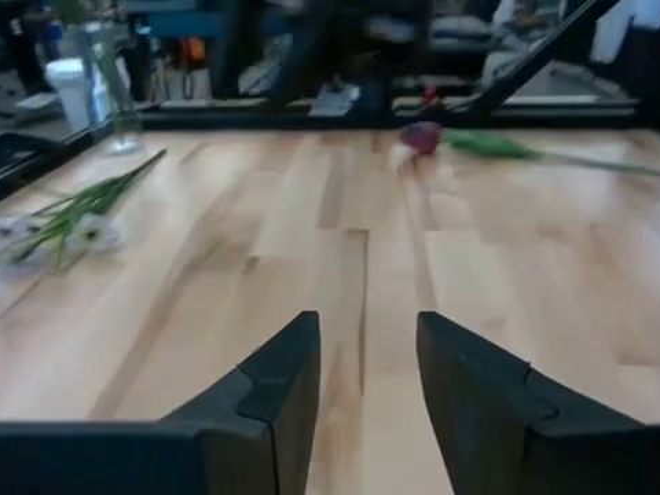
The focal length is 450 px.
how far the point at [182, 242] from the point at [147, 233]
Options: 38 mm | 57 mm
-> 38 mm
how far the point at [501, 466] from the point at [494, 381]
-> 12 mm
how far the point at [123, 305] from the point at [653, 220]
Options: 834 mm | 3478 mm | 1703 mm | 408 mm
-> 408 mm
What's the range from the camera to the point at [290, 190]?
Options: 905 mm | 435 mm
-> 435 mm
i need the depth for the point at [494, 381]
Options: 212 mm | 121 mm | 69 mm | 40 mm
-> 69 mm
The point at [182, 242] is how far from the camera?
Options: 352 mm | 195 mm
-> 352 mm
